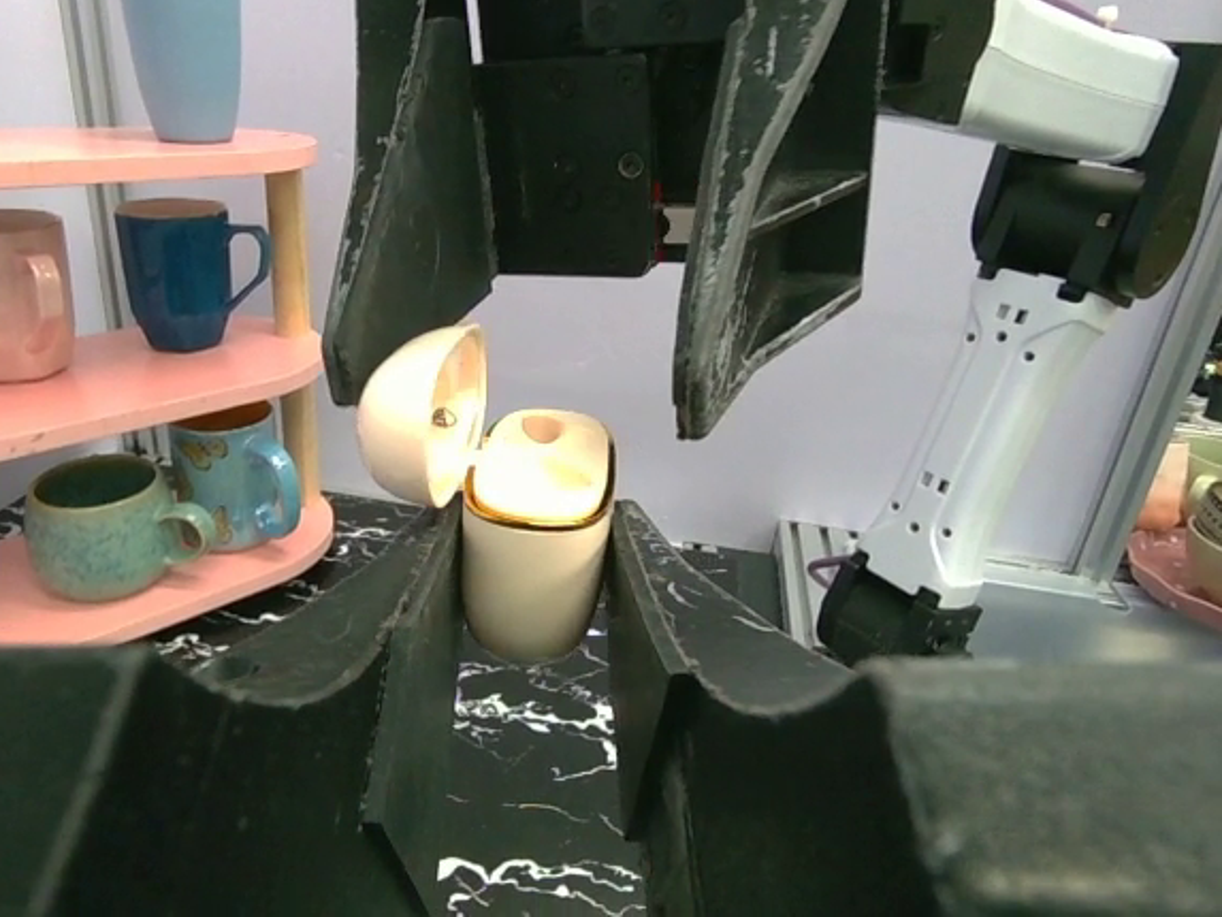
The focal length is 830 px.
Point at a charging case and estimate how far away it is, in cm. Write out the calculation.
Position in the image: (536, 474)
Edges: (416, 337), (591, 614)
Span in the image = sqrt((591 - 416)**2 + (614 - 337)**2) = 328 px
Actual span ~ 5.2 cm
Distance from the camera = focal length * actual span / span in the image = 830 * 5.2 / 328 = 13.2 cm
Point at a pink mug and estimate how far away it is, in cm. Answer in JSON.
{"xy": [1, 271], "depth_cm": 54.7}
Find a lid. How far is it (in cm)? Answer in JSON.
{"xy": [419, 425], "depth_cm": 11.8}
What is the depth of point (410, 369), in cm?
12.7
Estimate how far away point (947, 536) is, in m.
0.478
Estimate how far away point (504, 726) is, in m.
0.583
